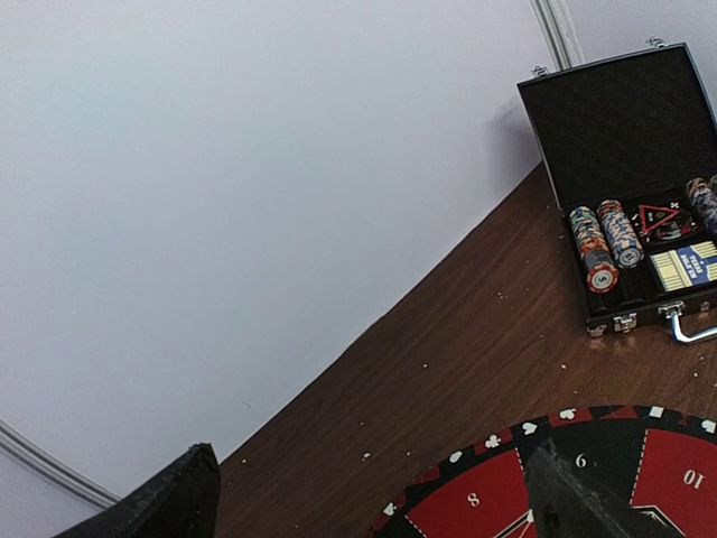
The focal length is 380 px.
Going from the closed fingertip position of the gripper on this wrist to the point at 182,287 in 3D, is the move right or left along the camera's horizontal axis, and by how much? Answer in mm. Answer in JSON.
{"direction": "left", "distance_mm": 243}

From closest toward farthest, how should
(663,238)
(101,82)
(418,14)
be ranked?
(101,82) < (663,238) < (418,14)

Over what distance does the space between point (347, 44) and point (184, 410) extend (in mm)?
576

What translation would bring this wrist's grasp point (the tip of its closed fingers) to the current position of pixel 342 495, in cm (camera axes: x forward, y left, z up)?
(29.8, 3.3, -20.0)

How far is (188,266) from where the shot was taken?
44.6 centimetres

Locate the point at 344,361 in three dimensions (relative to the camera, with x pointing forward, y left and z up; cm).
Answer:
(56.3, 3.8, -12.3)

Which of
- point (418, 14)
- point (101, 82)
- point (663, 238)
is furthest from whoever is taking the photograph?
point (418, 14)

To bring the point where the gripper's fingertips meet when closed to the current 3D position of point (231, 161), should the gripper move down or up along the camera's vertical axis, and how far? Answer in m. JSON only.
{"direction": "up", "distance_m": 0.200}

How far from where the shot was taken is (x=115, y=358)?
1.396 ft

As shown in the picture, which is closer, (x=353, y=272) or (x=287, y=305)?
(x=287, y=305)

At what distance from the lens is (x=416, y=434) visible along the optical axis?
410 mm

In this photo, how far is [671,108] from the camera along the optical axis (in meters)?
0.392

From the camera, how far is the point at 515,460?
1.071 ft

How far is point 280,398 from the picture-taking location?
56.4 centimetres

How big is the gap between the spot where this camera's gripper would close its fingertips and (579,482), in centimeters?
5.4

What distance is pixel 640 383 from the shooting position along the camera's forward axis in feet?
1.010

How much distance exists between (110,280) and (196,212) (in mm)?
144

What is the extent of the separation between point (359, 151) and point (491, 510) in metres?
0.469

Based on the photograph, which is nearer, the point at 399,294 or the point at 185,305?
the point at 185,305

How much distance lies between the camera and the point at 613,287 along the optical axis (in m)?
0.392

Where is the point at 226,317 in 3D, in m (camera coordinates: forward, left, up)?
(0.489, 0.194, -0.051)

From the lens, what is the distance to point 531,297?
1.539 feet

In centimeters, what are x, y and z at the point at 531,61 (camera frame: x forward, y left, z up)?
(61.2, -32.0, 43.2)

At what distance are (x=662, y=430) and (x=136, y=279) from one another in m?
0.608

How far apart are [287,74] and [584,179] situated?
17.33 inches

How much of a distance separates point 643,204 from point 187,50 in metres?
0.640
